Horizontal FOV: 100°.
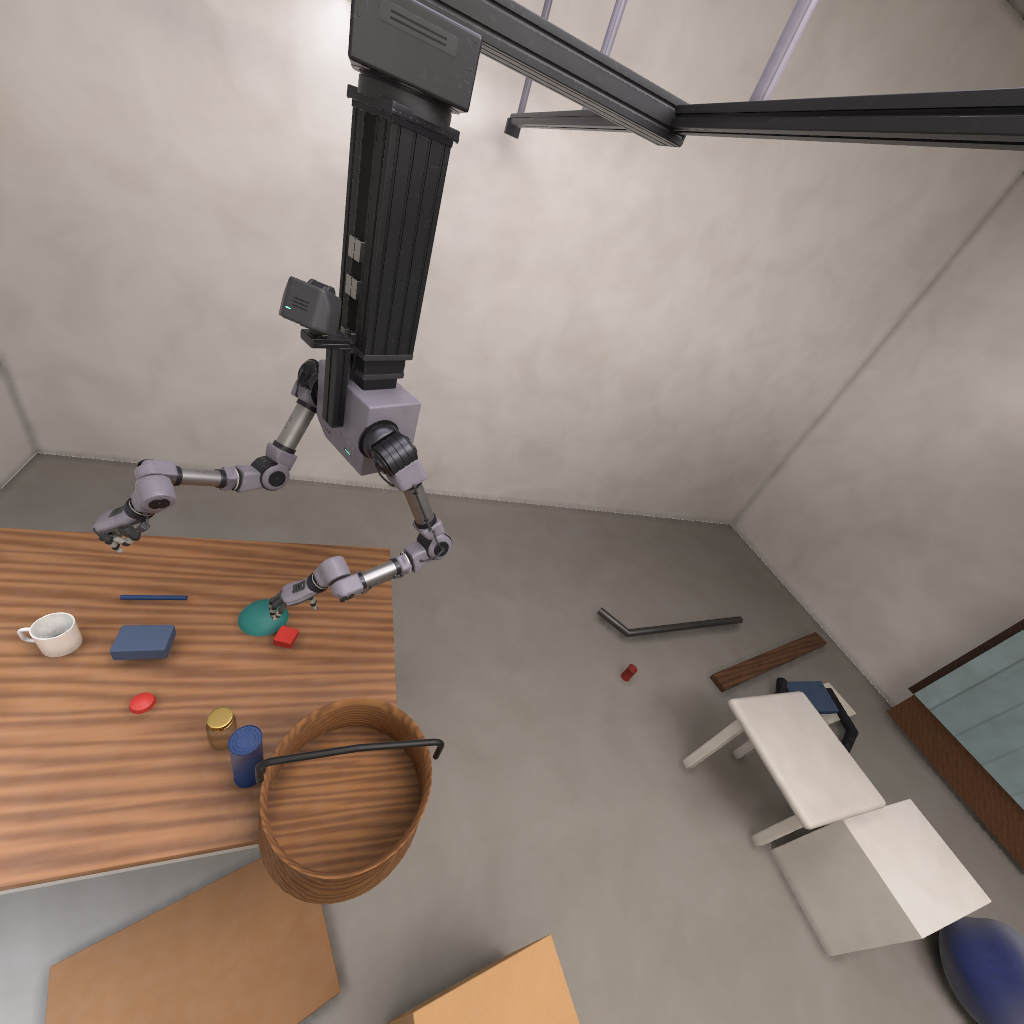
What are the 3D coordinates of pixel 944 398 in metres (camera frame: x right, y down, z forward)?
(3.330, -0.874, 3.299)

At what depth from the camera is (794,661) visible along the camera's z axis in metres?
3.473

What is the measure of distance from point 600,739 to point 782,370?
10.929 ft

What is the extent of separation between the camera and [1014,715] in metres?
2.661

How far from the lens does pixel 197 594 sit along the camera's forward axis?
150.6 cm

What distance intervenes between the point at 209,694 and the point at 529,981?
1.262 m

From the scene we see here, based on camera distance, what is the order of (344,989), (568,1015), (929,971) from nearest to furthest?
(568,1015) < (344,989) < (929,971)

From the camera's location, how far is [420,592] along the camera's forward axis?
2808mm

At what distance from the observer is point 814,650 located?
12.032 feet

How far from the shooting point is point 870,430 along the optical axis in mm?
3742

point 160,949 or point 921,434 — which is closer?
point 160,949

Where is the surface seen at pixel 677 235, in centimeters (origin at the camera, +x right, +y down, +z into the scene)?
(106.0, -177.1, 274.5)

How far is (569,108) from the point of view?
2.210 m

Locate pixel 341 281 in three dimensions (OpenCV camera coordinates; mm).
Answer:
(-434, -587, 1091)

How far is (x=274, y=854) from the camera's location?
963 mm

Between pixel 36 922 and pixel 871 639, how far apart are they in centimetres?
505.4

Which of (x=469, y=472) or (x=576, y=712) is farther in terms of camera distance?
(x=469, y=472)

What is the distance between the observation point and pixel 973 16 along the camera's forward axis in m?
2.358

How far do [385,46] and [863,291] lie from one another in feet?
13.243

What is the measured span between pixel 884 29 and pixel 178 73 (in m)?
3.535

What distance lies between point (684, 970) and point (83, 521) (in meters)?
3.702

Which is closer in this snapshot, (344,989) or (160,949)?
(160,949)

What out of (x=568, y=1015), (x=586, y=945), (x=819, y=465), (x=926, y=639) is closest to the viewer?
(x=568, y=1015)
